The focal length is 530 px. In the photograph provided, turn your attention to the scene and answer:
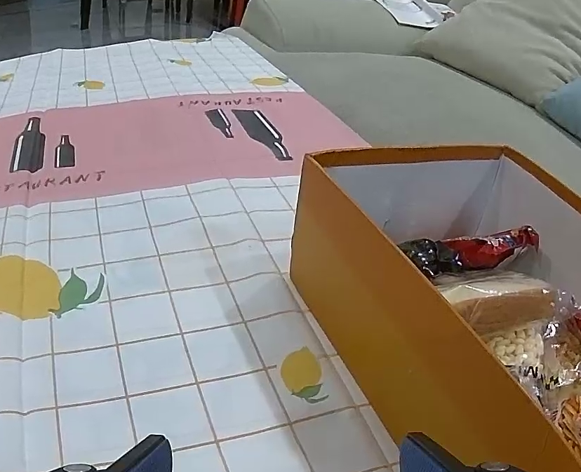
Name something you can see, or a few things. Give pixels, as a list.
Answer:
- pink band [148,145]

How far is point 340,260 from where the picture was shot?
347mm

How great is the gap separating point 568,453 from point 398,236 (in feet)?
0.971

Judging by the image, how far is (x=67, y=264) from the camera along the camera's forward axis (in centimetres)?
42.2

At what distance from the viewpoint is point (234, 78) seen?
886mm

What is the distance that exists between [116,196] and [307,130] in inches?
11.46

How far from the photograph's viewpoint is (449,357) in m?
0.252

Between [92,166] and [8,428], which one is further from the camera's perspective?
[92,166]

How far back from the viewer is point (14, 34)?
2926mm

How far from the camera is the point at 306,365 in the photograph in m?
0.356

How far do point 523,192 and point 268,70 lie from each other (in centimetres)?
62.2

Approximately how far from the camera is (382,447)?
305 mm

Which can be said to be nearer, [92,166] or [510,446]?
[510,446]

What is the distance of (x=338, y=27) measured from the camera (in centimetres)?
120.6

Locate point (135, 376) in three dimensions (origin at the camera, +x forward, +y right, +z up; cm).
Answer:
(33.2, -10.4, -9.2)

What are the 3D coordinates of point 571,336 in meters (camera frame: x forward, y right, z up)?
(0.354, 0.215, -0.070)

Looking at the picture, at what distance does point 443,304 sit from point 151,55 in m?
0.897

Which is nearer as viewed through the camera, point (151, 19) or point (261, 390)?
point (261, 390)
